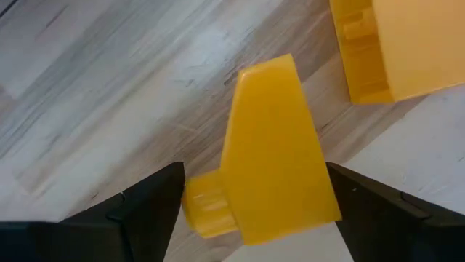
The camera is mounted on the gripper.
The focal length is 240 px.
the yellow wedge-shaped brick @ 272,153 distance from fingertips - 2.6 cm.
